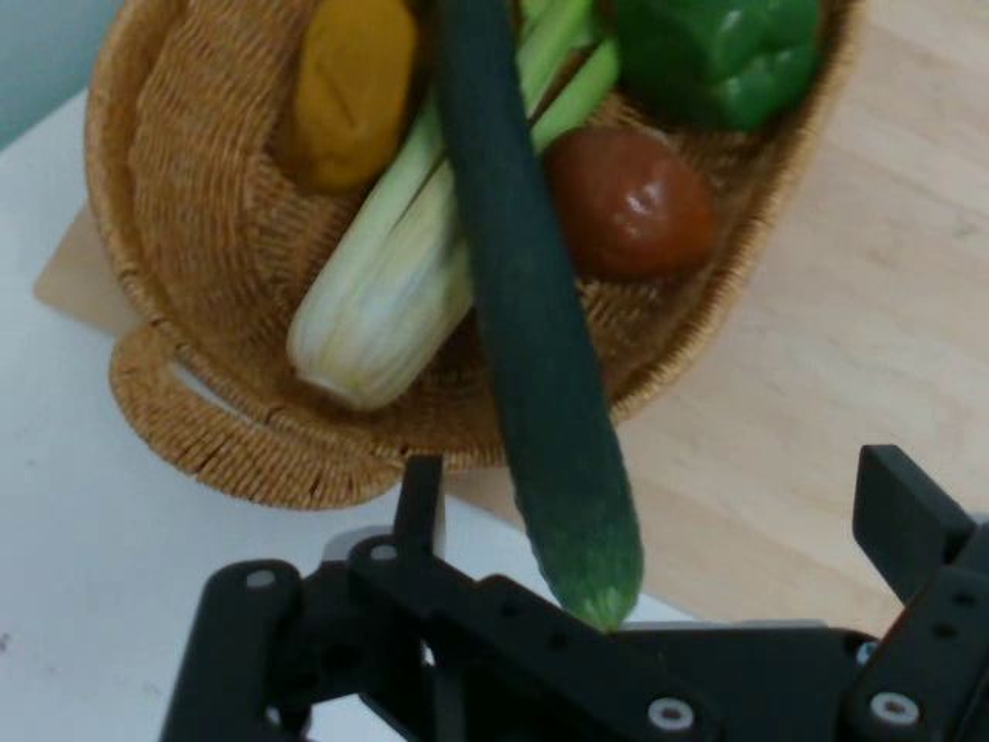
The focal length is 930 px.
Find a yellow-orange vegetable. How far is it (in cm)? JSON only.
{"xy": [348, 85], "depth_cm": 38.2}
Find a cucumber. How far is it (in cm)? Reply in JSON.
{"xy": [533, 325], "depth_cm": 32.1}
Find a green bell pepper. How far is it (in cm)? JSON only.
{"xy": [719, 54], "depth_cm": 37.2}
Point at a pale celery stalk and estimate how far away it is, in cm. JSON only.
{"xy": [393, 294], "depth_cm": 37.5}
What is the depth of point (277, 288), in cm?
41.6
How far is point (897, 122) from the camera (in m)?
0.469
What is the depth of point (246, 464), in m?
0.290
